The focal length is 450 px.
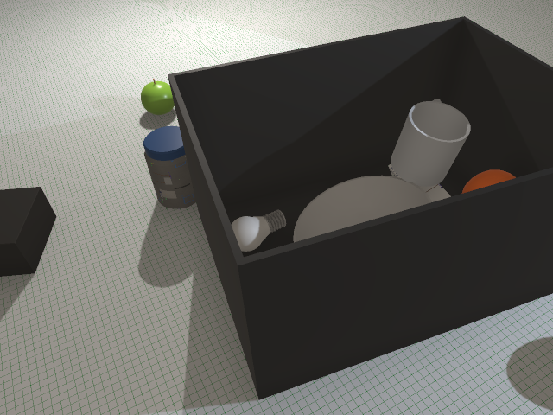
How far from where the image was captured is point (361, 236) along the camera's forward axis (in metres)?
0.339

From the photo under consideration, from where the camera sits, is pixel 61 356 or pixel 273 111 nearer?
pixel 61 356

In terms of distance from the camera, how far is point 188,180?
2.111ft

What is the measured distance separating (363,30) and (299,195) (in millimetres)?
622

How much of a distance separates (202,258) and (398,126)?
35.4cm

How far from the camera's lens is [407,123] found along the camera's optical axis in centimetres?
55.3

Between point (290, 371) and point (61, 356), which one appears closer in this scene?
point (290, 371)

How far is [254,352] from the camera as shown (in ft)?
1.308

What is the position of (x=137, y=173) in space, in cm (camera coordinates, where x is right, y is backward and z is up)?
(-22.8, -74.3, 5.6)

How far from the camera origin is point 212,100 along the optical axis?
55.5cm

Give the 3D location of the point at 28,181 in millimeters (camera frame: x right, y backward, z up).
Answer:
(-405, -738, 42)

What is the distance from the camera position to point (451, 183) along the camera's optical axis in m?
0.689

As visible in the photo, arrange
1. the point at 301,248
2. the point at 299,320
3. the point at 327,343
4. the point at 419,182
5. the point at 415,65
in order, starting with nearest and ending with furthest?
the point at 301,248
the point at 299,320
the point at 327,343
the point at 419,182
the point at 415,65

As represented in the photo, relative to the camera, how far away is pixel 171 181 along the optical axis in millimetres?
632

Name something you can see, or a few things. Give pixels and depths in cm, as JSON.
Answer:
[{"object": "mug", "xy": [427, 151], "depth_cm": 54.2}, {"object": "jar", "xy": [168, 168], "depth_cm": 61.6}, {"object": "bulb", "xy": [257, 229], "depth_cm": 58.3}]

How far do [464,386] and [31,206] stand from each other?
0.572m

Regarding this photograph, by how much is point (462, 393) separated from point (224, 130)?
0.409 meters

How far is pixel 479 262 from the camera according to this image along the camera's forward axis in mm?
429
